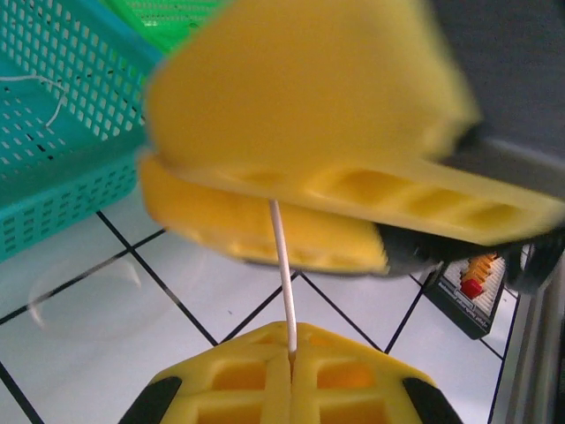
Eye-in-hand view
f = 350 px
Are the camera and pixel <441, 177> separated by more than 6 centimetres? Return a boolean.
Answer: false
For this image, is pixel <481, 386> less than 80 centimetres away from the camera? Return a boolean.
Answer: true
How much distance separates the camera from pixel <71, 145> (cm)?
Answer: 29.8 centimetres
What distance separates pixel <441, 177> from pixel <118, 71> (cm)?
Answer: 28.2 centimetres
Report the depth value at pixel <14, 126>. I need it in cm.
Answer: 28.9 centimetres
